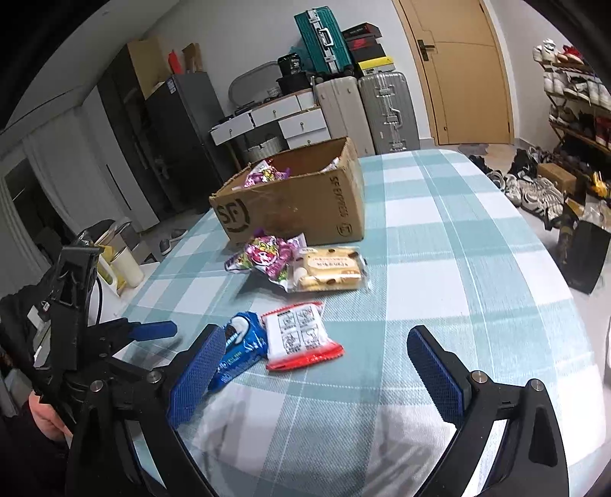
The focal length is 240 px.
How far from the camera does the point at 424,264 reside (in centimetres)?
24.9

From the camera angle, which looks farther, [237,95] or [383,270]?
[237,95]

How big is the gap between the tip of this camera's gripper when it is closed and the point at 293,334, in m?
0.078

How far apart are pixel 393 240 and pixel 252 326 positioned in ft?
0.673

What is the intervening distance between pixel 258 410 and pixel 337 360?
8.6cm

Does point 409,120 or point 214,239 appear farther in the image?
point 409,120

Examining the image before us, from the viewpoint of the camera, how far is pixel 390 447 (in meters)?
0.122

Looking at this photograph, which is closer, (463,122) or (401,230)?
(401,230)

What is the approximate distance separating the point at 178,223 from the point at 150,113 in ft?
4.640

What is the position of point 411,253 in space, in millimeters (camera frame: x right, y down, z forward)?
(116, -12, 269)

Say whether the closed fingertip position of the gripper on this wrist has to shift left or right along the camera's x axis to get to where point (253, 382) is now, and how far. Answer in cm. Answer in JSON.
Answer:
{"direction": "left", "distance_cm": 6.1}

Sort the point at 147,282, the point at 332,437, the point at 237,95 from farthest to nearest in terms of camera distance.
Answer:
1. the point at 237,95
2. the point at 147,282
3. the point at 332,437

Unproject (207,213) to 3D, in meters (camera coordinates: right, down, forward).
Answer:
(-0.338, -0.158, 0.665)

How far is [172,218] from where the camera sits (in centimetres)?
274.4

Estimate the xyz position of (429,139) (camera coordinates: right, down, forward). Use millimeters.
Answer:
(1162, -1273, 1947)

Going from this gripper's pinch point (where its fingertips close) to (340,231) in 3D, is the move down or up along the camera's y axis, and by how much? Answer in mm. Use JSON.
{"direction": "up", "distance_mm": 79}

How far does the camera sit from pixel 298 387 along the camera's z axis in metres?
0.185

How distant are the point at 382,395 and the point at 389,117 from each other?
190.0 centimetres

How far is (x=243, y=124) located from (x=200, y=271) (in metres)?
1.907

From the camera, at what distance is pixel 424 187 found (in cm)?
38.3

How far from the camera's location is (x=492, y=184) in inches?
12.89

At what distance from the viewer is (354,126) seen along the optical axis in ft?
5.316

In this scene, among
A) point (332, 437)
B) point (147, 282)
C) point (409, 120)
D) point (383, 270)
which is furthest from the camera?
point (409, 120)

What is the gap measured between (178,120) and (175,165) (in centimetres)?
57.1

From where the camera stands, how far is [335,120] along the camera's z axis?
1618mm

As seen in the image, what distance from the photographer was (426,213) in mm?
322

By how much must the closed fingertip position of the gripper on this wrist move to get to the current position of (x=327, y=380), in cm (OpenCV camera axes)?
(0.9, 6.3, 5.4)
